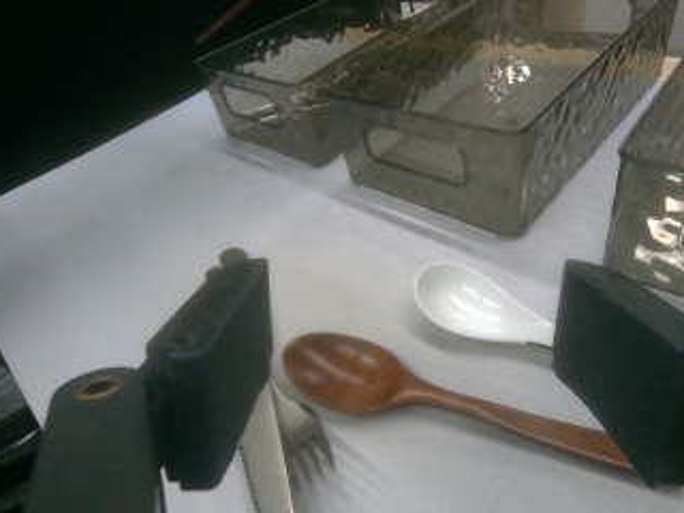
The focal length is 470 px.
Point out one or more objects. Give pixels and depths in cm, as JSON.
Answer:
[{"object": "white spoon", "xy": [469, 306], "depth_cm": 24.5}, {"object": "wooden spoon", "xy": [347, 372], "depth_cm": 22.5}]

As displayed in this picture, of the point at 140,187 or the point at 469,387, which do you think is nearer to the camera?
the point at 469,387

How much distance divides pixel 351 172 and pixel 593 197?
0.177 metres

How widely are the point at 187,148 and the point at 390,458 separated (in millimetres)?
392

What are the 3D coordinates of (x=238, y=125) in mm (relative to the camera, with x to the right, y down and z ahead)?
(-99, -127, 456)

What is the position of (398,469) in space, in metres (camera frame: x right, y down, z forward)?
(0.025, 0.094, 0.204)

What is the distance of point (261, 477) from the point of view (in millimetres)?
198

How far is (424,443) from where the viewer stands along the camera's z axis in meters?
0.209

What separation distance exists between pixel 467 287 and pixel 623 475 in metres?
0.111

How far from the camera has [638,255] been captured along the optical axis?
229 mm

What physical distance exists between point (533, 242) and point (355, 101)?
0.147 meters

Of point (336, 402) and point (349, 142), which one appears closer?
point (336, 402)

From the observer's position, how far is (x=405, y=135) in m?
0.296

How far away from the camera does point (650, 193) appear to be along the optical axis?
20.4cm

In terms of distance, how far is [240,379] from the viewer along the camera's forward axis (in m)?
0.080

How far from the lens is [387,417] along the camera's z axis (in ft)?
0.731

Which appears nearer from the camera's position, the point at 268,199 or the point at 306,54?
the point at 268,199

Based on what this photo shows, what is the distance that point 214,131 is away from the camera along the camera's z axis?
0.507 meters
